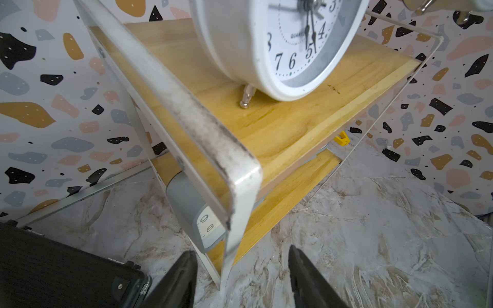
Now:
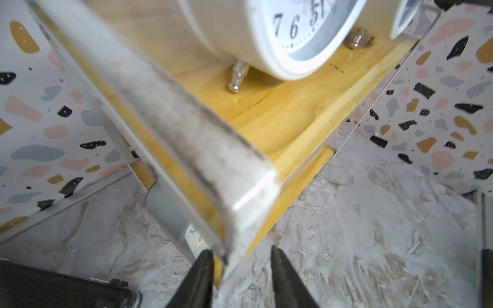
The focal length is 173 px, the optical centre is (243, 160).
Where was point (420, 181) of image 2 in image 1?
[432, 198]
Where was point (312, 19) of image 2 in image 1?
[307, 54]
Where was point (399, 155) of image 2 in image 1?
[412, 170]
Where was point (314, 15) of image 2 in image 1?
[309, 51]
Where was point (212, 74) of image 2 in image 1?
[228, 91]
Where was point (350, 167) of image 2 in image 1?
[358, 179]
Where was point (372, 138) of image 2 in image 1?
[384, 151]
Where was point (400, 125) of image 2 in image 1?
[413, 139]
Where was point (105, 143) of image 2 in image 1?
[128, 139]
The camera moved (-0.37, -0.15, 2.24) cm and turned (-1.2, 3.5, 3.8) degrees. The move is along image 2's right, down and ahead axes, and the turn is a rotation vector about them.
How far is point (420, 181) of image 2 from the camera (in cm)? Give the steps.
Match in image 1: (432, 198)
Lens distortion: small
Corrected for the turn = (432, 198) rotated by (1.2, -3.5, -3.8) degrees = (411, 181)
Shift in x = 411 - 420 = -9 px, too small to triangulate
Depth ≈ 52.6 cm
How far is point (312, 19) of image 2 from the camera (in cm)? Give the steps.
Match in image 1: (307, 54)
Lens distortion: small, but non-square pixels can throw off triangulation
Depth ≈ 7.8 cm
